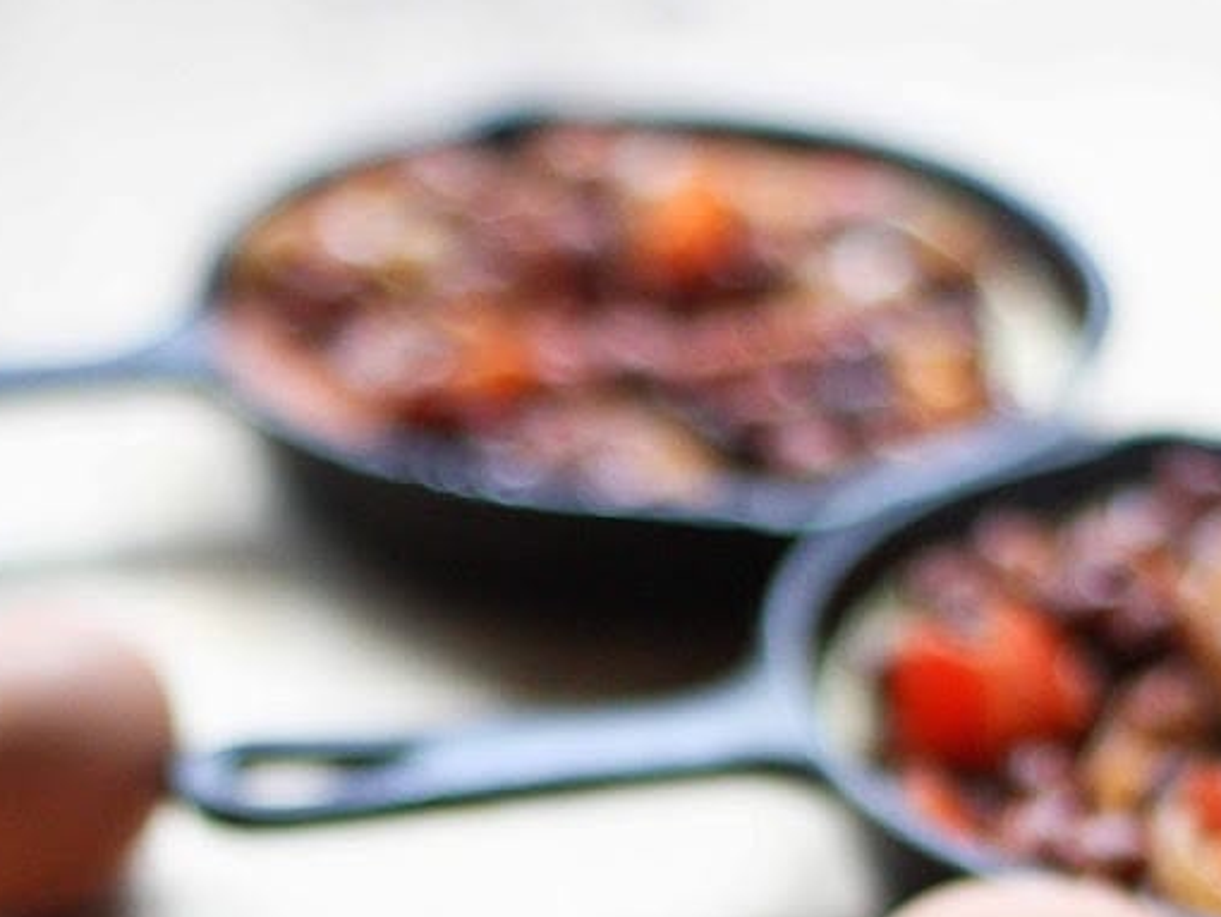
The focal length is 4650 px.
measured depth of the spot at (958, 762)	75.7 cm
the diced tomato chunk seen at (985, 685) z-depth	75.1 cm
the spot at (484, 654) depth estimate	83.5 cm
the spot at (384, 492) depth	82.0 cm
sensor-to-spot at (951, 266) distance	89.7 cm
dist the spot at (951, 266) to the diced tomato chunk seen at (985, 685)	17.3 cm
